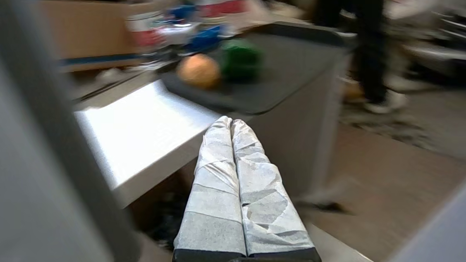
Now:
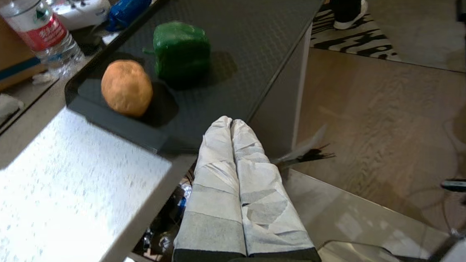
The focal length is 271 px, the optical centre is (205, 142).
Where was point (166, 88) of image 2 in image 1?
[226, 81]
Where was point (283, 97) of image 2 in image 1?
[312, 140]
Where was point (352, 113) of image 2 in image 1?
[380, 186]
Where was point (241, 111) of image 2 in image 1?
[276, 98]
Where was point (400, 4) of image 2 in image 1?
[439, 104]
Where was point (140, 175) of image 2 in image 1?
[198, 121]
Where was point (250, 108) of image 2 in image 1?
[280, 97]
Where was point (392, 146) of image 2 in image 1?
[420, 225]
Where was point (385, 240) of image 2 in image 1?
out of view
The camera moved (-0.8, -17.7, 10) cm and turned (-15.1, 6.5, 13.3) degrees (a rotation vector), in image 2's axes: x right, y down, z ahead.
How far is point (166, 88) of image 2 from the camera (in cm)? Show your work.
Match in image 1: (226, 81)
Lens distortion: small
Corrected for the turn = (226, 81) rotated by (15.1, -6.5, -13.3) degrees = (171, 0)
Shift in y = 0 - 88 = -88 px
Pixels from centre = 0 - 142 = -142 px
Depth = (focal length × move down - pixels from centre × move ahead) / shift = (271 × (-17.7) - (-142) × 10) / (-88) = (-4796.7 - (-1420)) / (-88) = -3376.7 / (-88) = 38.4 cm
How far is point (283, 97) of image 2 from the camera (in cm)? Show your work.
Match in image 1: (312, 140)
Lens distortion: small
Corrected for the turn = (312, 140) rotated by (15.1, -6.5, -13.3) degrees = (271, 47)
Shift in y = 47 - 97 = -50 px
Pixels from centre = 47 - 142 = -95 px
Depth = (focal length × move down - pixels from centre × move ahead) / shift = (271 × (-17.7) - (-95) × 10) / (-50) = (-4796.7 - (-950)) / (-50) = -3846.7 / (-50) = 76.9 cm
